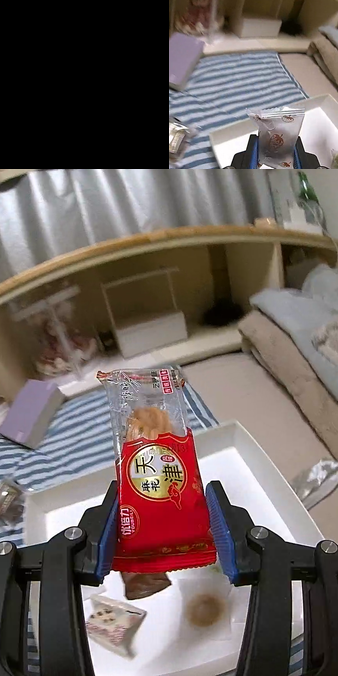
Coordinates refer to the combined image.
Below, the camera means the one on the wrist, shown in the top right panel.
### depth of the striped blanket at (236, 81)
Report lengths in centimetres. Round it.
roughly 40 cm

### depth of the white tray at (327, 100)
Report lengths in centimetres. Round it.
roughly 39 cm

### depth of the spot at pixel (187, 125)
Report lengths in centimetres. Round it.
roughly 28 cm

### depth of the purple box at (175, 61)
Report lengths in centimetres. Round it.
roughly 34 cm

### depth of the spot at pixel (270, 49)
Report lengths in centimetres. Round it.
roughly 55 cm

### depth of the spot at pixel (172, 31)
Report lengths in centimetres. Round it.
roughly 44 cm

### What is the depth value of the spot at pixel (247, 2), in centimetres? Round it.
roughly 52 cm

